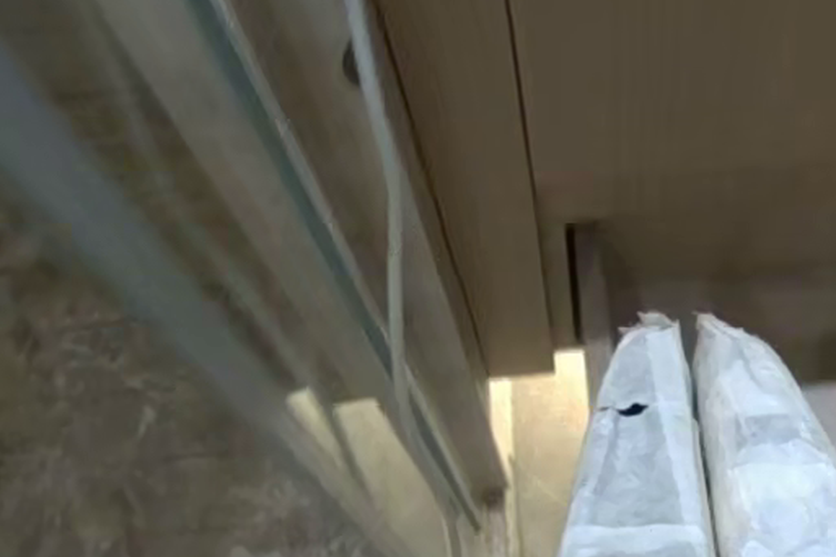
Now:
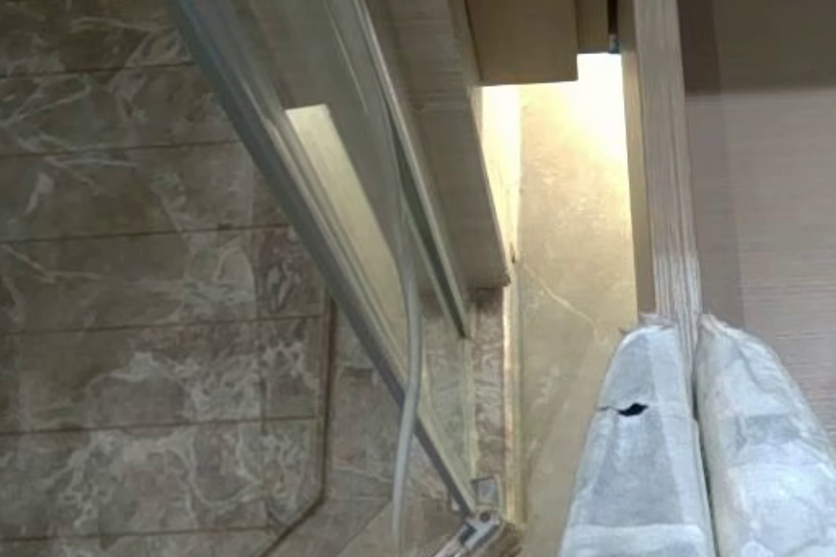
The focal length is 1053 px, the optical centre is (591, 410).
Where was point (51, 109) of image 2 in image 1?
[148, 352]
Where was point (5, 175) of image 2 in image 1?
[118, 408]
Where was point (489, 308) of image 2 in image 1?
[495, 507]
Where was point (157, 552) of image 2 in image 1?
out of view
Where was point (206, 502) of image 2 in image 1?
out of view
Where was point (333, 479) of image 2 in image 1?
out of view
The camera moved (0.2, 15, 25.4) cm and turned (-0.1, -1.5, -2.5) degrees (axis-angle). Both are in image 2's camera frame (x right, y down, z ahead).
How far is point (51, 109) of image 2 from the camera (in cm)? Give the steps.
Same point in image 1: (148, 352)
Lens distortion: small
Corrected for the turn = (148, 352) rotated by (0.1, 1.5, 2.5) degrees = (183, 332)
Shift in y = 332 - 109 = 223 px
Pixels from centre = 332 - 410 = -78 px
Depth = (focal length * move down - pixels from centre * move ahead) / shift = (1053 * 15 - (-78) * 25.4) / 223 = (15795 - (-1981.2)) / 223 = 17776.2 / 223 = 79.7 cm
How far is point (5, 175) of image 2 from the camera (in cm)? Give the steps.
Same point in image 1: (118, 408)
Lens distortion: small
Corrected for the turn = (118, 408) rotated by (0.1, 1.5, 2.5) degrees = (151, 386)
Shift in y = 386 - 175 = 211 px
Pixels from centre = 386 - 410 = -24 px
Depth = (focal length * move down - pixels from centre * move ahead) / shift = (1053 * 15 - (-24) * 25.4) / 211 = (15795 - (-609.6)) / 211 = 16404.6 / 211 = 77.7 cm
